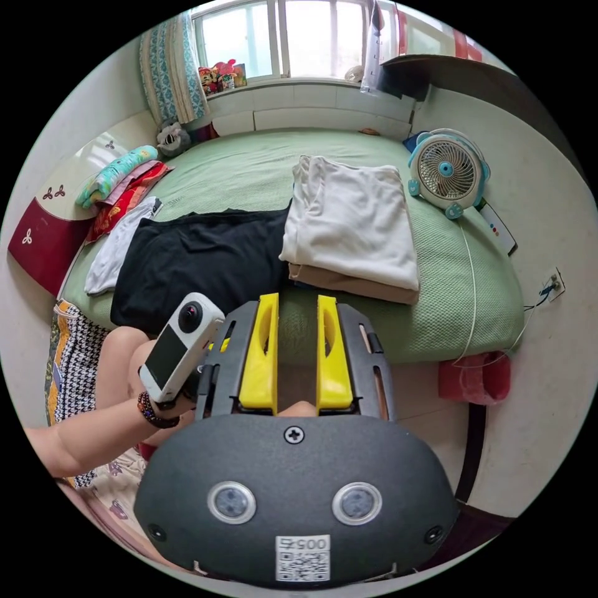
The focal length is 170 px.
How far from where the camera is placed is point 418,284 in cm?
25.2

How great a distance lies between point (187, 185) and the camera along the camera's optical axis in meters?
0.556

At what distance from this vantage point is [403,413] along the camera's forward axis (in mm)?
582

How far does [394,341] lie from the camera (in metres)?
0.295

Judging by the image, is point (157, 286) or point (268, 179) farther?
point (268, 179)

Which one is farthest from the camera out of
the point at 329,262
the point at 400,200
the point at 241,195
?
the point at 241,195

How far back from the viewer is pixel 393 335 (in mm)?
294

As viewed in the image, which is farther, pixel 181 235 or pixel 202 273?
pixel 181 235

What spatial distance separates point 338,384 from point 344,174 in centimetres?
38.4

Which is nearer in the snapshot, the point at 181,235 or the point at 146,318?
the point at 146,318

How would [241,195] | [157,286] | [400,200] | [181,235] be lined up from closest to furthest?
[400,200]
[157,286]
[181,235]
[241,195]

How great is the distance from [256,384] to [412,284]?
27.8 cm

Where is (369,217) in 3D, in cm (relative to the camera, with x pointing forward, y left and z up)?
(27.8, -12.4, 15.5)

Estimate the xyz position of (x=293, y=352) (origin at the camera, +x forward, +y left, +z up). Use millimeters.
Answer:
(312, 13, -90)

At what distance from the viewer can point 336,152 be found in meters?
0.637

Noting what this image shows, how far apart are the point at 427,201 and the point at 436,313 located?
42.8 centimetres

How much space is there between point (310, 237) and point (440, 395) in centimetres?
88.9

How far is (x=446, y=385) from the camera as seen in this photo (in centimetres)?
54.7

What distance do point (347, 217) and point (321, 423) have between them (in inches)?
11.06

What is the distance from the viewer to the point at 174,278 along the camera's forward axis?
0.348 m

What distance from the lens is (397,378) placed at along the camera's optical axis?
0.659 metres

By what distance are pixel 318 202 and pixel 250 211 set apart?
24.0 centimetres

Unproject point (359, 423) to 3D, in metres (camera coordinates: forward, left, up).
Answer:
(0.047, -0.019, -0.039)
